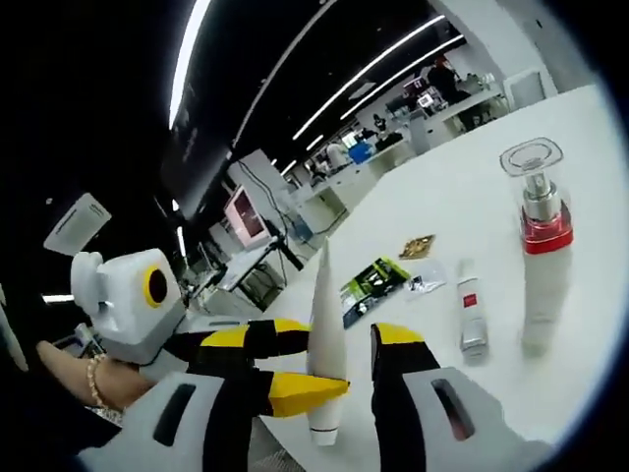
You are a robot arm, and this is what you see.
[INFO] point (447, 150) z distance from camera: 0.692m.
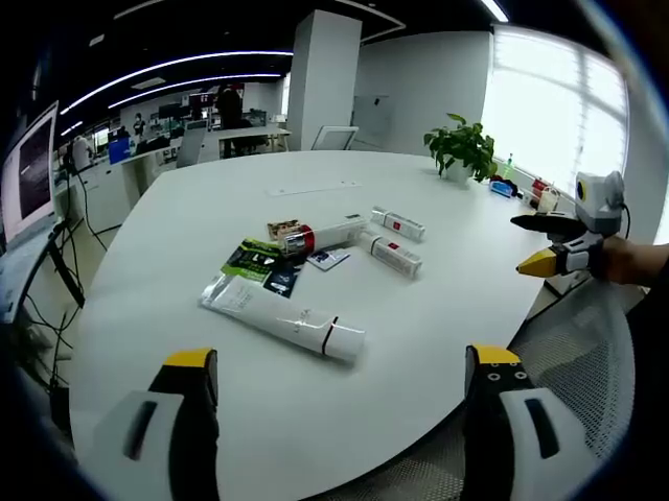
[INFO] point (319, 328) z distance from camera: 0.214m.
